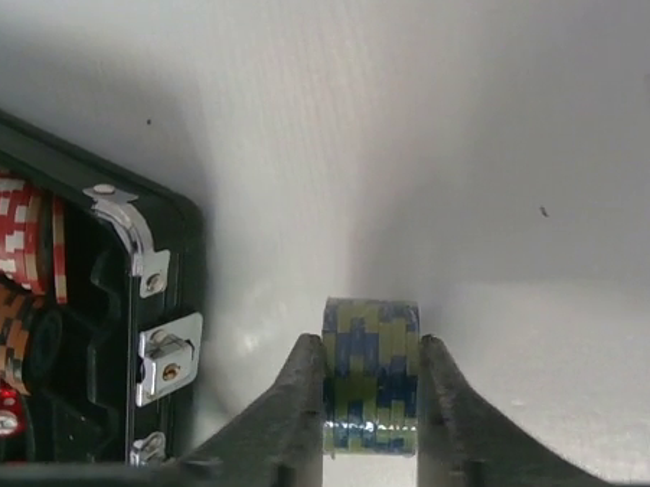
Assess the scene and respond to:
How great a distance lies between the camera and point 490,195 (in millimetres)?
152

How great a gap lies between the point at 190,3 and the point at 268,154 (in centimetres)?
5.1

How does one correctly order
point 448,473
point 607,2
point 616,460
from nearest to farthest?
point 448,473 → point 607,2 → point 616,460

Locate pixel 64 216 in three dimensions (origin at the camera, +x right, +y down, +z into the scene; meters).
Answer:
(-0.085, -0.008, 0.213)

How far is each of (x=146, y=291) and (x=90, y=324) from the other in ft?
0.158

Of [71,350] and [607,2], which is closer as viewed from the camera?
[607,2]

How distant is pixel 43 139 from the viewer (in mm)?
237

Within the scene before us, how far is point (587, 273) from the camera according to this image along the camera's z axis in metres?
0.142

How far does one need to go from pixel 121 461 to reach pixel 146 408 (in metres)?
0.024

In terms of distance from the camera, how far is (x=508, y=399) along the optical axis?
0.162m

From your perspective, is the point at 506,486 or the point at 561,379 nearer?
the point at 506,486

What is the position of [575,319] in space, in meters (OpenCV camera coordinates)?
(0.061, 0.018, 0.146)

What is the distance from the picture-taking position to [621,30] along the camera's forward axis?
12.6cm

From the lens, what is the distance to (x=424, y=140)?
0.159 m

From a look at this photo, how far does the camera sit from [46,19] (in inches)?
9.37

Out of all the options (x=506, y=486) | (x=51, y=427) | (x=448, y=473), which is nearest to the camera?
(x=506, y=486)

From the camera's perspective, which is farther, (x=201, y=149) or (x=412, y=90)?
(x=201, y=149)

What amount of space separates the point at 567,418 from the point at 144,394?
13.0cm

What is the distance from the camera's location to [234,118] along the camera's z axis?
7.72 inches

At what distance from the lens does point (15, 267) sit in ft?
0.723

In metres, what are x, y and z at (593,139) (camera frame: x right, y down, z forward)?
(0.060, -0.023, 0.134)

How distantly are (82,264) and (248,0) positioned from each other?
10.1cm

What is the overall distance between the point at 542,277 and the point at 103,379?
0.460ft
